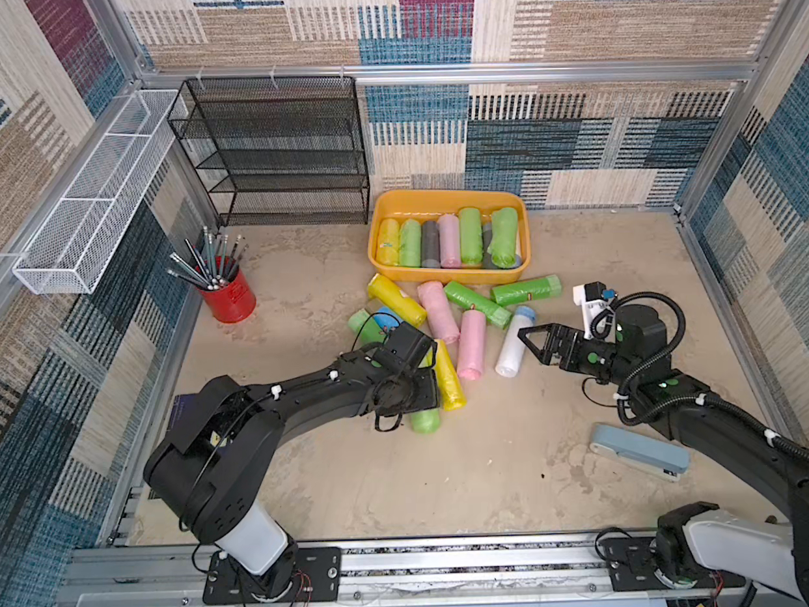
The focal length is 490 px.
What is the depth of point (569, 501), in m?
0.82
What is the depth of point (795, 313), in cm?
90.7
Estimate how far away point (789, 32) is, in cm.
88.6
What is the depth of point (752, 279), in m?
1.03
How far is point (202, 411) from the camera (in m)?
0.48
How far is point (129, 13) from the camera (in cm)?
87.0
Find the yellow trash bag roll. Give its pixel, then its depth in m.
(388, 237), 1.130 m
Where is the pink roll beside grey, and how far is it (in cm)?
(449, 223), 115.4 cm
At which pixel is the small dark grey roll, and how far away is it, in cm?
(430, 230), 114.4 cm
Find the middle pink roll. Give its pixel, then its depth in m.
(472, 323), 0.994 m
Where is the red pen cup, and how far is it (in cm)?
(232, 303), 107.7 cm
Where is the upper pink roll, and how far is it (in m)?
(442, 322), 1.004 m
